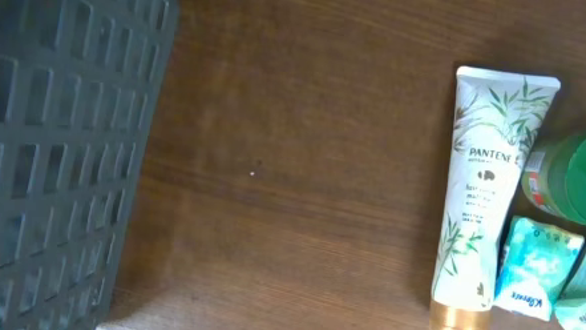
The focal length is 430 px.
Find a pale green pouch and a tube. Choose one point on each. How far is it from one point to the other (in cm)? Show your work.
Pale green pouch: at (544, 248), depth: about 33.6 cm
Tube: at (505, 100), depth: about 32.6 cm
Offset across the image: about 11.7 cm
Depth offset = 33.6 - 32.6 = 1.0 cm
Straight-line distance = sqrt(offset across the image^2 + depth offset^2) = sqrt(11.7^2 + 1.0^2) = 11.7 cm
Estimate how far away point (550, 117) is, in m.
0.35
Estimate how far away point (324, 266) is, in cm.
37.8
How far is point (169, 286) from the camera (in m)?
0.39
